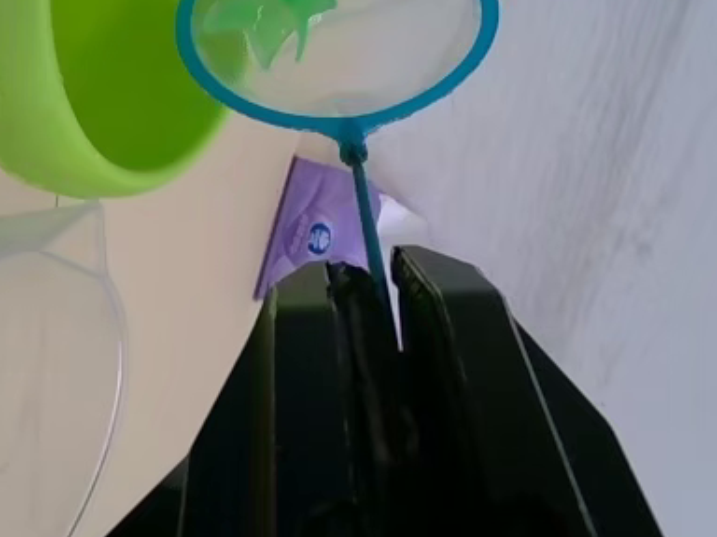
Seen from the camera, the spot at (198, 148) lies at a depth of 18.3 cm.
The camera sees the spot at (322, 211) at a depth of 55.4 cm.
The spot at (449, 420) sits 6.4 cm from the camera.
The range from the camera to the spot at (256, 92) is 16.6 cm.
Looking through the camera, the spot at (271, 55) is about 17.1 cm away.
The distance of the spot at (322, 211) from the spot at (213, 15) is about 38.5 cm.
Measured from the camera, the closer of the spot at (669, 204) and the spot at (213, 15) is the spot at (213, 15).
Between the spot at (669, 204) and the spot at (198, 148), the distance is 56.6 cm.
